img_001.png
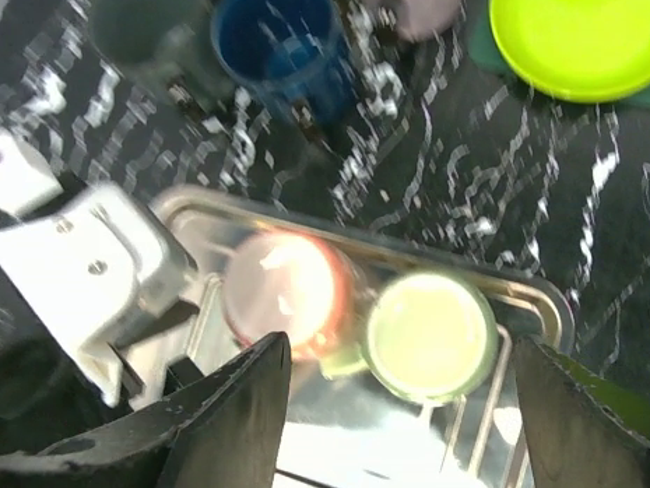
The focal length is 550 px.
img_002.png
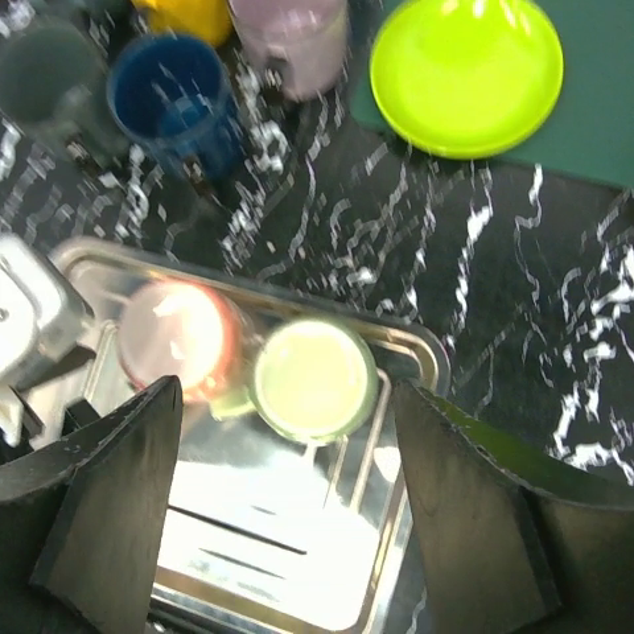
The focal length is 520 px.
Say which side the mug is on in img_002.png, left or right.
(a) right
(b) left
b
